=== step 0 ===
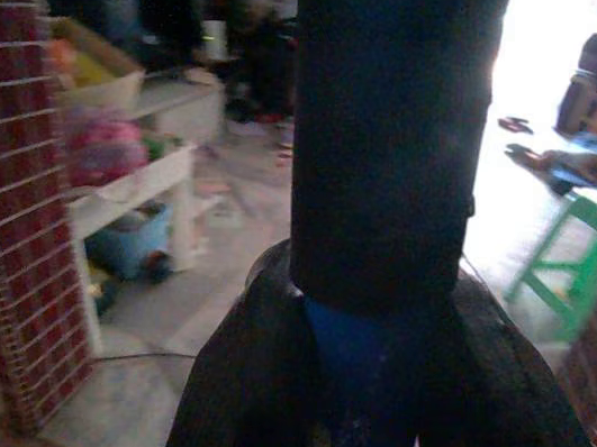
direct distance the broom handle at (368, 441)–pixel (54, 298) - 94.1 cm
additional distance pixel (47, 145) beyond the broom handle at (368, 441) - 70.0 cm
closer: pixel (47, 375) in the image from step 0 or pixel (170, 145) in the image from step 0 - pixel (47, 375) in the image from step 0
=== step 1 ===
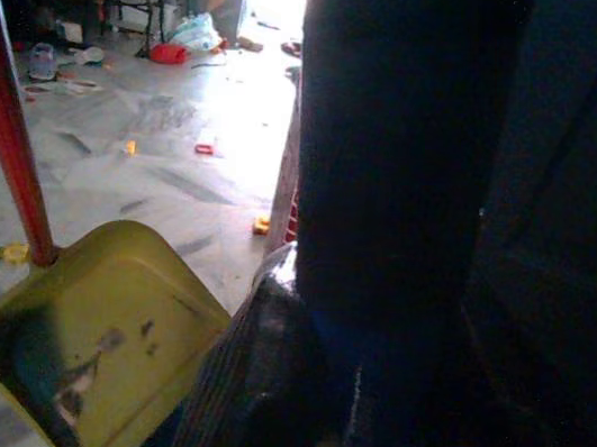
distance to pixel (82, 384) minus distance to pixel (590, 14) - 16.0 cm
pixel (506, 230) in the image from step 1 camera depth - 49.9 cm
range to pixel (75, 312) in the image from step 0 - 95.3 cm
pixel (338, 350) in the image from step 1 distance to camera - 6.6 cm
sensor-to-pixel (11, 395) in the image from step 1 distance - 49.1 cm
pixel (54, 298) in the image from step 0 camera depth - 88.0 cm
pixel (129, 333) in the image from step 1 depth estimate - 58.4 cm
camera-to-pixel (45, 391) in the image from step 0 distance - 91.7 cm
